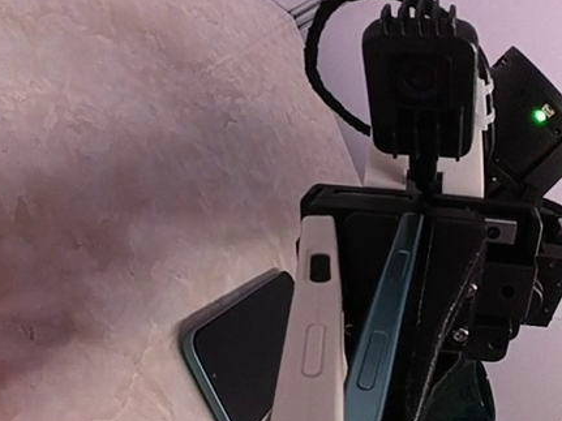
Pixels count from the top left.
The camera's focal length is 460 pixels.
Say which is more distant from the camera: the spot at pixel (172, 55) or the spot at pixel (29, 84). spot at pixel (172, 55)
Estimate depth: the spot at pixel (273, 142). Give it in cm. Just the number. 46.7
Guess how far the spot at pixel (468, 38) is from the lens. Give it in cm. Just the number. 12.2
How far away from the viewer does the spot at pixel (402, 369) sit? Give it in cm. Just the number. 11.9
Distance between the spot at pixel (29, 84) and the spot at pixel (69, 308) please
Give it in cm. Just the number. 12.4
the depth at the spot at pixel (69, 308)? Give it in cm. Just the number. 19.8
